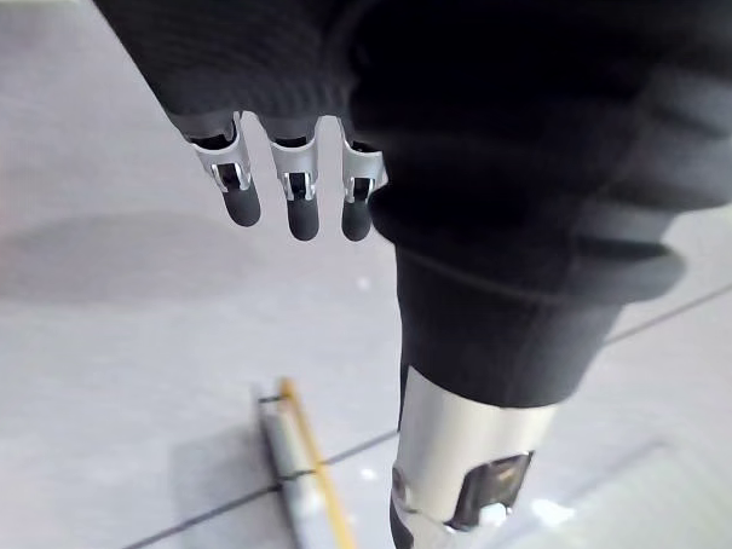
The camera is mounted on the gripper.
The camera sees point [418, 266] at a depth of 79 millimetres.
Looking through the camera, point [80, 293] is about 618 millimetres away.
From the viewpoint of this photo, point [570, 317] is 69 millimetres away.
